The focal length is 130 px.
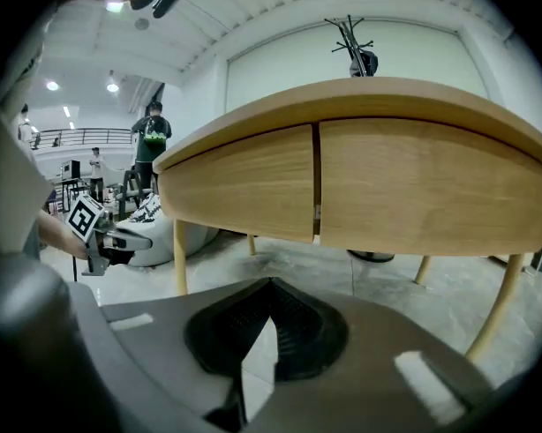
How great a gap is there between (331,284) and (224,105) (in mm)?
2375

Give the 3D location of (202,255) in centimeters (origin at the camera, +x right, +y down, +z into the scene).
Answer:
(-38.6, 22.3, 69.3)

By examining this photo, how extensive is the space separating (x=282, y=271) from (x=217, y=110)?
212.1cm

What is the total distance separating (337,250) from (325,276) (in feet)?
0.868

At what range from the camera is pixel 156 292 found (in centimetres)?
38.4

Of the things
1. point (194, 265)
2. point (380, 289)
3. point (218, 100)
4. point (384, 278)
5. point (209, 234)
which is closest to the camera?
point (380, 289)

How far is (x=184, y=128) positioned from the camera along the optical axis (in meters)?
1.860

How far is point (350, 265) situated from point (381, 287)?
0.595ft

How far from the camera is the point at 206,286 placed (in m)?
0.461

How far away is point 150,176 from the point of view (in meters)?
1.502

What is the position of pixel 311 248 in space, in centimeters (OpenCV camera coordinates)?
(23.6, 18.8, 76.0)

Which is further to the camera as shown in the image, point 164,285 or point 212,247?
point 212,247

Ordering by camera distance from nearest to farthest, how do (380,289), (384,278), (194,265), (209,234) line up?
1. (380,289)
2. (384,278)
3. (194,265)
4. (209,234)

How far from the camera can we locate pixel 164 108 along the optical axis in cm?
219.1

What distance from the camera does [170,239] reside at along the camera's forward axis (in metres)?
0.546

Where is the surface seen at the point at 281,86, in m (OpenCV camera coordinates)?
(0.124, -1.499, 1.154)

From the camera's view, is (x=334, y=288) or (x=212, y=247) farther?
(x=212, y=247)

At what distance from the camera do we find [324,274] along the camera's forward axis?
20.24 inches

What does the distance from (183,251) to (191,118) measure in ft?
8.120

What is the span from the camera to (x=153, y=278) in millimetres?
458

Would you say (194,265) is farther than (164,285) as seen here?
Yes

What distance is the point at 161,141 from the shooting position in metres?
1.494

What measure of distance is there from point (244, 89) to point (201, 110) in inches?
28.68
